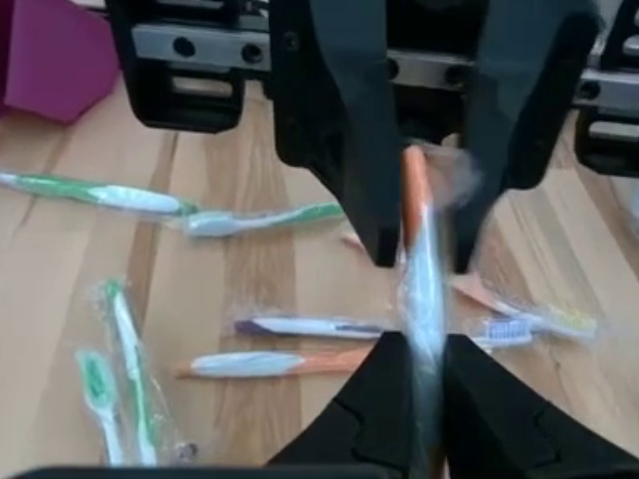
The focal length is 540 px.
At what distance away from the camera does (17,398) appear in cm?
28.8

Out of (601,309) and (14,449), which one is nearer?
(14,449)

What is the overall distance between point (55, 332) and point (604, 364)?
33.6 cm

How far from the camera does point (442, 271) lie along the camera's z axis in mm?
103

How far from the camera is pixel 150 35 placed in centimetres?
16.5

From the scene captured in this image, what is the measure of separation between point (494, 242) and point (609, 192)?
0.15 meters

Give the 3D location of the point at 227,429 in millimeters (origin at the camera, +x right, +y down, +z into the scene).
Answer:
(-47, 99, 285)

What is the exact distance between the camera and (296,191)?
42.3 cm

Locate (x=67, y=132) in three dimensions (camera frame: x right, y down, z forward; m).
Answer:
(-0.192, -0.082, 0.441)

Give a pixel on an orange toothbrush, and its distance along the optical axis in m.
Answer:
(417, 247), 0.105 m

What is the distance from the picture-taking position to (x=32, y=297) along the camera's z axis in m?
0.33

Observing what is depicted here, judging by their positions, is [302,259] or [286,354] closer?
[286,354]

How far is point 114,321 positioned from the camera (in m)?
0.31

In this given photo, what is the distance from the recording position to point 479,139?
11.9 centimetres

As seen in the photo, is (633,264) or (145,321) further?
(633,264)

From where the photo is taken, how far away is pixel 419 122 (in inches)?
6.99

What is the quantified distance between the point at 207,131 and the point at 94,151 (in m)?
0.27

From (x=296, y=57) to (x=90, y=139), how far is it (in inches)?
13.20
